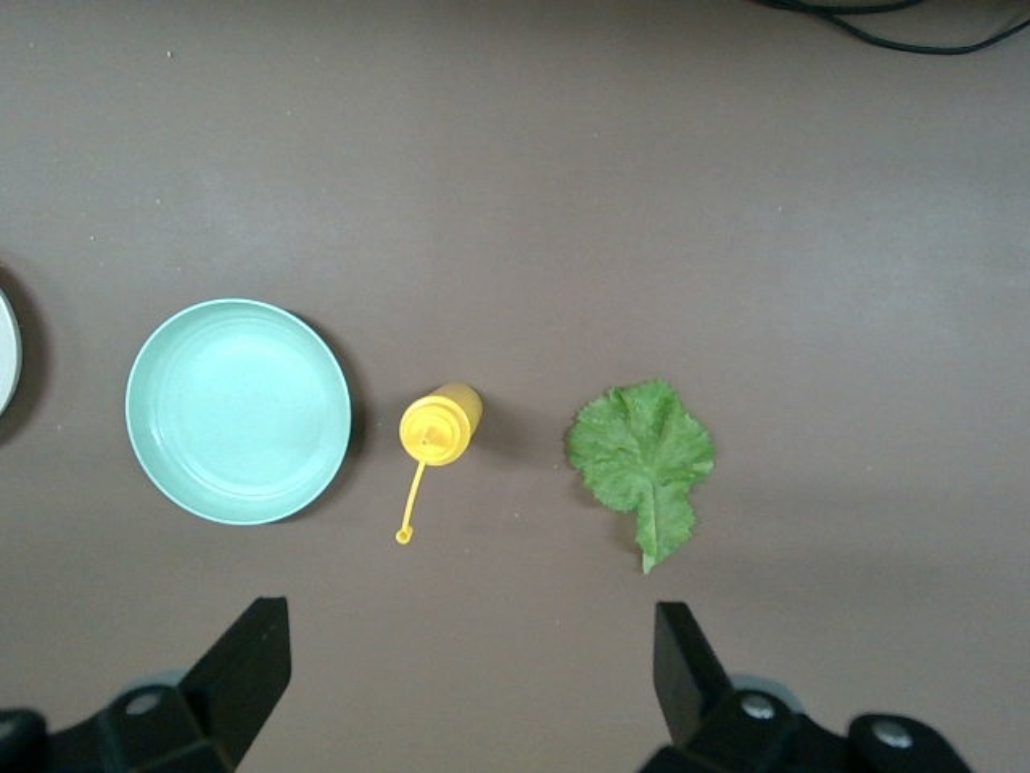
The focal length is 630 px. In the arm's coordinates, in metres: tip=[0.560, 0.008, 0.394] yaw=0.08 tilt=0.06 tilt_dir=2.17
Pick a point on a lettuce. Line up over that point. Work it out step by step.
Lettuce: pixel (641, 456)
Where the gripper would land: (515, 426)
Offset right in the image ≈ 0.110 m
Offset up in the image ≈ -0.027 m
Image right, in the arm's axes = (cos(yaw), sin(yaw)) = (cos(0.08), sin(0.08)) = (0.997, 0.080)
Image up, in the arm's axes = (-sin(yaw), cos(yaw)) = (-0.080, 0.997)
Move = offset right × image right + offset up × image up = 0.110 × (0.997, 0.080) + (-0.027) × (-0.080, 0.997) = (0.112, -0.018) m
New position = tip + move = (0.560, 0.008) + (0.112, -0.018) = (0.672, -0.010) m
Length of the move = √(0.112² + (-0.018)²) = 0.113 m
Lined up before the move (within 0.02 m)? 0.113 ≥ 0.02, so no
